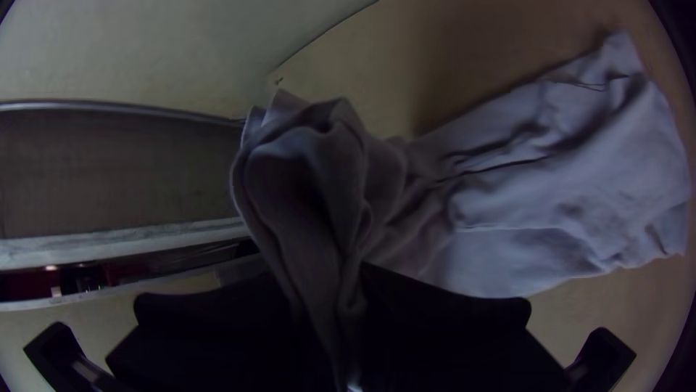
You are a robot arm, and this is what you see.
Query: Give the depth of the spot at (361, 118) relative to the camera.
A. 0.290 meters
B. 0.177 meters
Result: A
Query: Tell me how far into the scene the spot at (145, 97) sits, measured from the camera.
A. 0.315 meters
B. 0.459 meters
Result: A
Query: please estimate depth for the spot at (459, 14)
A. 0.206 meters
B. 0.127 meters
Result: A
Query: I need to know if the spot at (500, 96) is closer than 0.1 meters to the camera.
A. No
B. Yes
Result: A
Query: Compare the depth of the spot at (507, 162) and the spot at (355, 61). Which is farther?
A. the spot at (355, 61)
B. the spot at (507, 162)
Result: A
